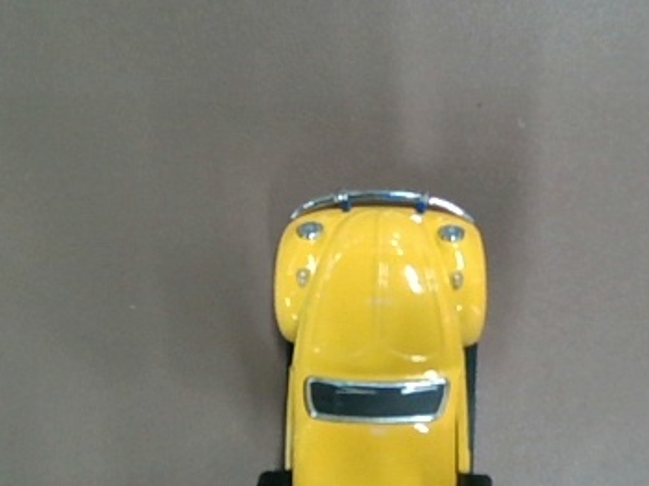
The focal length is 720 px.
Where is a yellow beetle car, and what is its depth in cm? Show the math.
Pixel: (381, 270)
Endpoints: (287, 418), (472, 418)
Span in the image = 472 − 287 = 185 px
Actual span ≈ 3.9 cm
Depth = focal length × actual span / span in the image = 720 × 3.9 / 185 = 15.2 cm
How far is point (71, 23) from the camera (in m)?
0.164
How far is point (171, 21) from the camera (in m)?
0.165
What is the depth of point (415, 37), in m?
0.168
